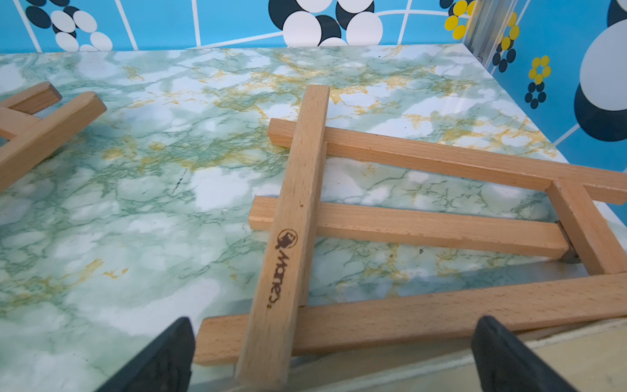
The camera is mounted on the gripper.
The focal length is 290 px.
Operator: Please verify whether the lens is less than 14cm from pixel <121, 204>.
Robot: No
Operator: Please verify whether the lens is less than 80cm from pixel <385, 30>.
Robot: Yes
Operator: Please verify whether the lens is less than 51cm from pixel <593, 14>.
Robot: Yes
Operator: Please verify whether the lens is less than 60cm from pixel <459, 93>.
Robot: Yes
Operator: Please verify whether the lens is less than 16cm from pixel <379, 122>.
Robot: No
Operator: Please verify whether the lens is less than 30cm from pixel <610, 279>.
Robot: Yes
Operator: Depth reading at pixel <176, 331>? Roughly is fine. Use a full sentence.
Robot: Pixel <176, 331> appears at a camera distance of 9cm.
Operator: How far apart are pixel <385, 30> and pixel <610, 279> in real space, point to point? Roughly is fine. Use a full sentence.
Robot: A string stretched from pixel <385, 30> to pixel <610, 279> would measure 37cm.
